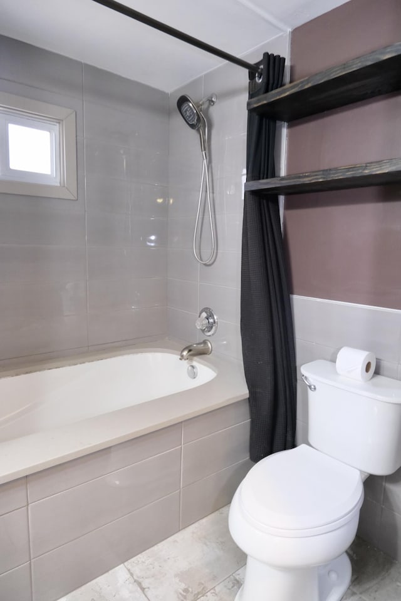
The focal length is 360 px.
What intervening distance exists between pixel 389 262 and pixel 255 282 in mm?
569

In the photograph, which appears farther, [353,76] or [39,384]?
[39,384]

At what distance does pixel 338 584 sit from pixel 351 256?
1298 millimetres

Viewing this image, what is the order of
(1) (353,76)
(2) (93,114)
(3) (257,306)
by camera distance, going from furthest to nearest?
(2) (93,114)
(3) (257,306)
(1) (353,76)

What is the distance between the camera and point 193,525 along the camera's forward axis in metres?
1.67

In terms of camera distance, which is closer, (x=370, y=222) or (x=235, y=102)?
(x=370, y=222)

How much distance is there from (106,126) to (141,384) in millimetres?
1608

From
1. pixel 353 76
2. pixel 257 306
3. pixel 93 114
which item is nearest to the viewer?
pixel 353 76

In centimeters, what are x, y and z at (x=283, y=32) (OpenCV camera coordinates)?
(40, -129, 174)

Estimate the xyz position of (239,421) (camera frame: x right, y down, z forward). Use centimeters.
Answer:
(19, 59, 178)

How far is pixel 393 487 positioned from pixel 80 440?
1.28 metres

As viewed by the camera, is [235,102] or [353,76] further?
[235,102]

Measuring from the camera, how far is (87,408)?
84.1 inches

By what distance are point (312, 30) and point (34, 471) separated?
82.9 inches

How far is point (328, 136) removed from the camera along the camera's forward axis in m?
1.62

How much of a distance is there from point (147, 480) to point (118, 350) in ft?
3.27

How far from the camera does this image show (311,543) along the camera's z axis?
1091 millimetres

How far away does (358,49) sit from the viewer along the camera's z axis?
1.50m

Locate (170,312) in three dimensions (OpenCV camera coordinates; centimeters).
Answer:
(-22, 8, 263)

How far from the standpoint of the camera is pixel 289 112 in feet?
5.43

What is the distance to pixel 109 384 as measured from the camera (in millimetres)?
2232

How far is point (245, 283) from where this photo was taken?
1798 mm

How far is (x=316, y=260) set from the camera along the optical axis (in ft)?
5.67
